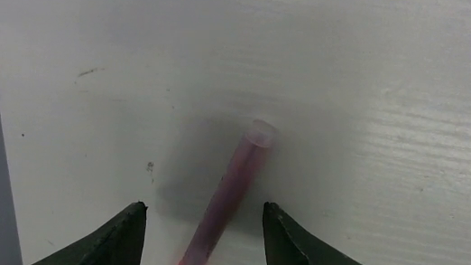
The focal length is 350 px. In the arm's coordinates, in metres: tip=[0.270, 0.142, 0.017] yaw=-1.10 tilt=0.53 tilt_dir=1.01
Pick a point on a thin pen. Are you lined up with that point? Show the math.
Thin pen: pixel (222, 209)
Where the gripper would land: (213, 201)
Offset right in the image ≈ 0.004 m
Offset up in the image ≈ -0.003 m
Image right, in the arm's axes = (cos(yaw), sin(yaw)) = (cos(-1.10), sin(-1.10)) = (0.454, -0.891)
Image up, in the arm's axes = (-sin(yaw), cos(yaw)) = (0.891, 0.454)
Move = offset right × image right + offset up × image up = 0.004 × (0.454, -0.891) + (-0.003) × (0.891, 0.454) = (-0.001, -0.005) m
New position = tip + move = (0.270, 0.142) + (-0.001, -0.005) = (0.269, 0.137) m
Distance to move = √((-0.001)² + (-0.005)²) = 0.005 m
Lined up (within 0.02 m)? 0.005 < 0.02, so yes
